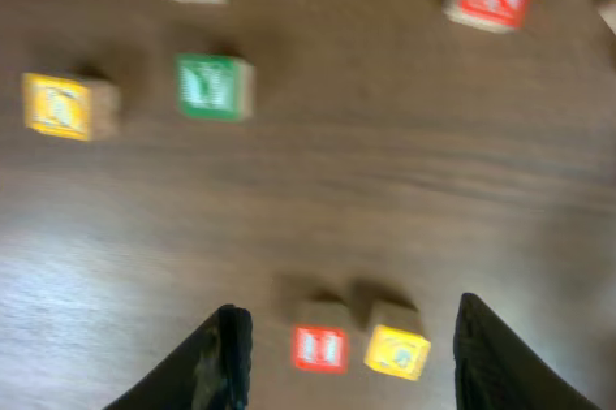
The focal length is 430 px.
If the robot finishes with the block at column 72, row 103 and moves on to the red-edged cube at column 321, row 342, is its sideways motion in the image to the left or right?
Answer: right
Should a gripper that must stay clear of the block at column 72, row 103 avoid moving right from the red-edged cube at column 321, row 342, as seen by the camera?
Answer: no
